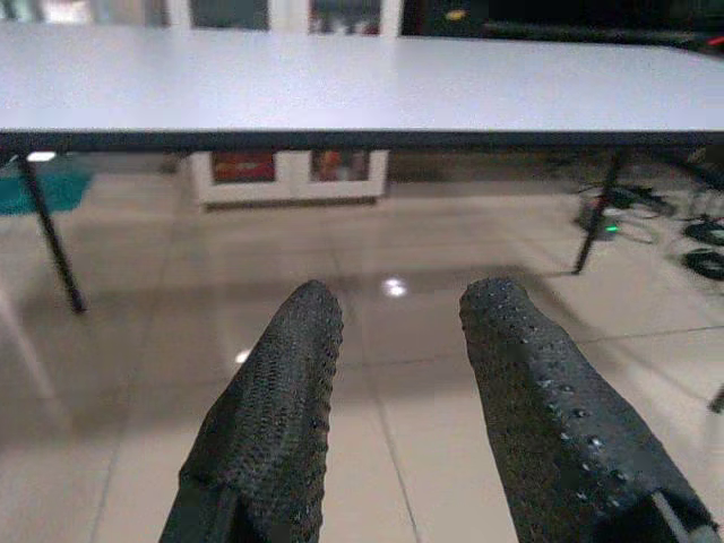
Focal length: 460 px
[INFO] measured depth of pixel (373, 397): 1.025 m
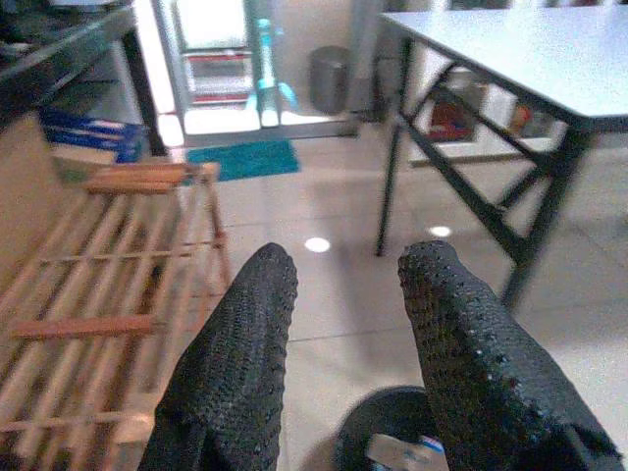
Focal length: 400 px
[INFO] measured depth of pixel (73, 338): 0.491 m
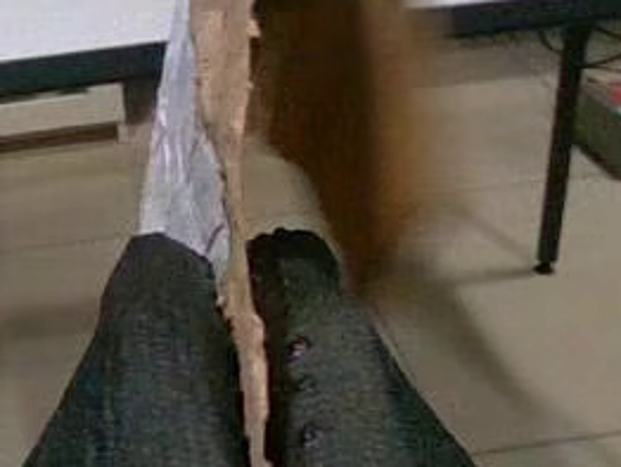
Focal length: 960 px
[INFO] measured depth of pixel (41, 67): 0.464 m
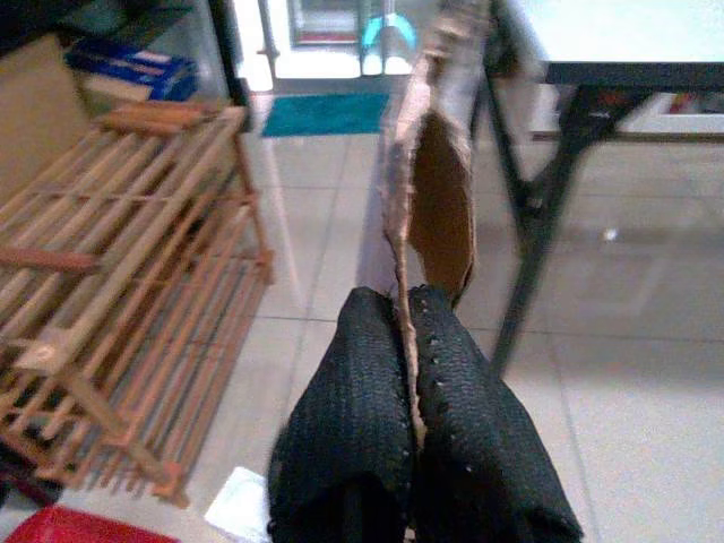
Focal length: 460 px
[INFO] measured depth of pixel (582, 470): 0.818 m
